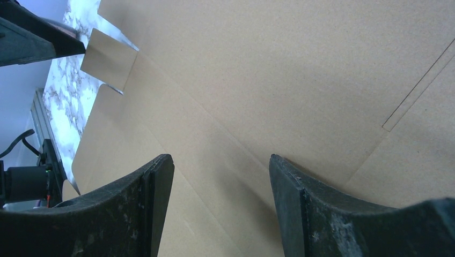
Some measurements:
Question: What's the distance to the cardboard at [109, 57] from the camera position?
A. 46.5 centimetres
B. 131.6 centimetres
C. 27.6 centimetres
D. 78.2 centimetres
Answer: C

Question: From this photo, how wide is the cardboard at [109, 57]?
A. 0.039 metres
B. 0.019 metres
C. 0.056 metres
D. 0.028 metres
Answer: C

